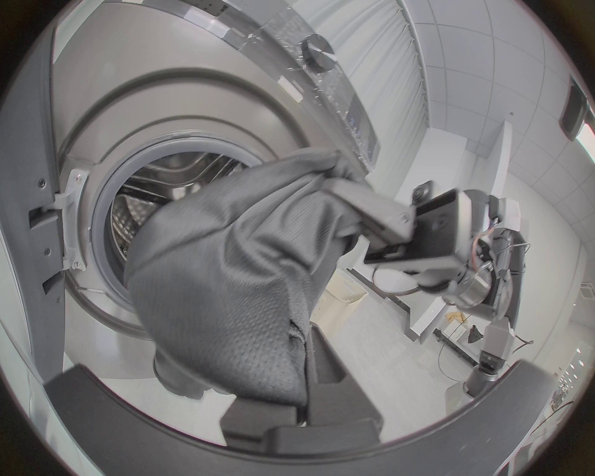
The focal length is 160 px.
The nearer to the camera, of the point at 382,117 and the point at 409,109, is the point at 382,117.
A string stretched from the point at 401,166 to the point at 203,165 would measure 92 inches.
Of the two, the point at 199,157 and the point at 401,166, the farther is the point at 401,166.
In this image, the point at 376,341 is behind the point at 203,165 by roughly 25 inches.
